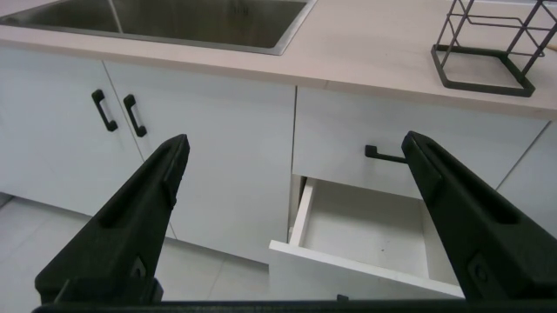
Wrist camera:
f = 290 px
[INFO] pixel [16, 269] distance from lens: 98 centimetres.
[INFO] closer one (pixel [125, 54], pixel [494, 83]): Pixel [494, 83].
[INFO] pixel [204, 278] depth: 96 centimetres.
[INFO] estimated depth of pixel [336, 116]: 50 centimetres.
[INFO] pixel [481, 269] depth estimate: 8 centimetres.
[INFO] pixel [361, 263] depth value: 48 centimetres.
